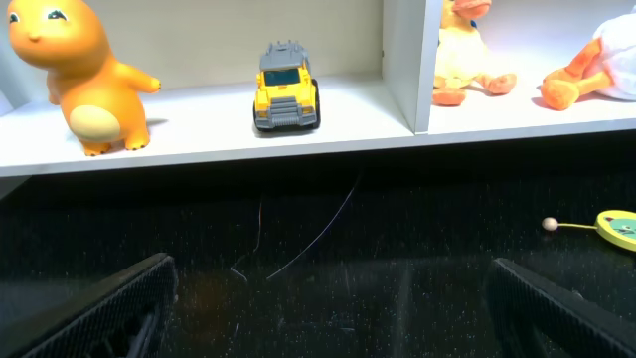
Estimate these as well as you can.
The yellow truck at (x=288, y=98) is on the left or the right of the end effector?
left
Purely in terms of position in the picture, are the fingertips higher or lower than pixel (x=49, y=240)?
lower
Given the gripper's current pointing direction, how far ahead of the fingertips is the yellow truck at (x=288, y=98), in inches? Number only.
9.2
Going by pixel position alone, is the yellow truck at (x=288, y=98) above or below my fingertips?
above
